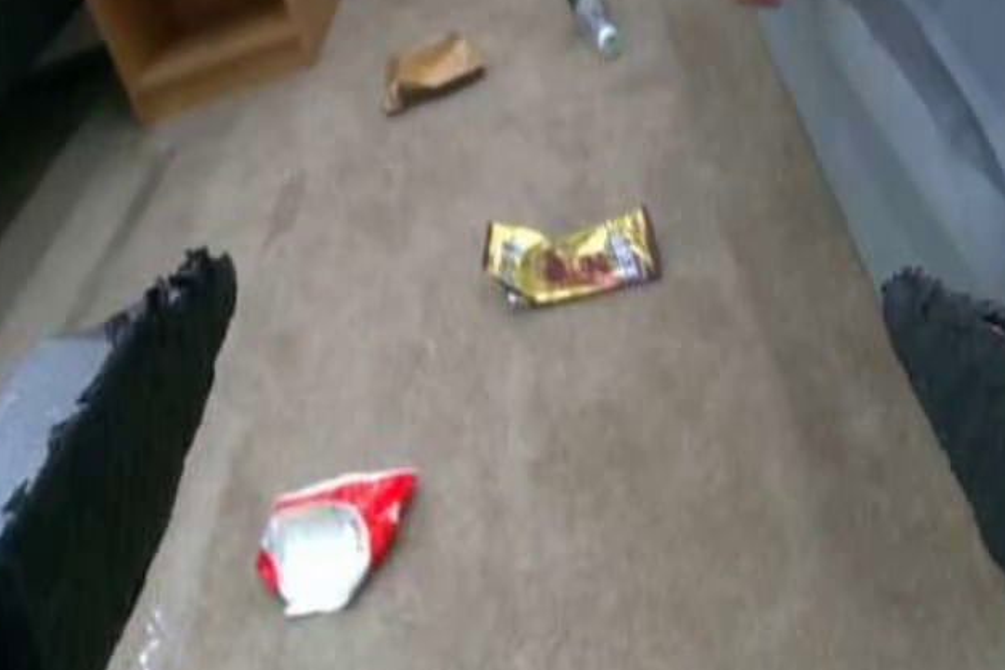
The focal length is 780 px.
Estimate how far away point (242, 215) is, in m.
1.264
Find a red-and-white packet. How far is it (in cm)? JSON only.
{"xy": [334, 536], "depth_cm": 73.3}
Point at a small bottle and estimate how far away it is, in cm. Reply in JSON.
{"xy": [595, 12], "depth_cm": 125.3}
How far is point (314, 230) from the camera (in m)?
1.169
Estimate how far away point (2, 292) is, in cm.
134.5
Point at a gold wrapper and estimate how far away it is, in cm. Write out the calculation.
Pixel: (573, 258)
Opposite edges: (484, 267), (657, 250)
Apparent span = sqrt((657 - 484)**2 + (267 - 250)**2) = 174 px
Real span ~ 19.8 cm
Distance from the camera = focal length * real span / apparent span = 780 * 19.8 / 174 = 88.8 cm
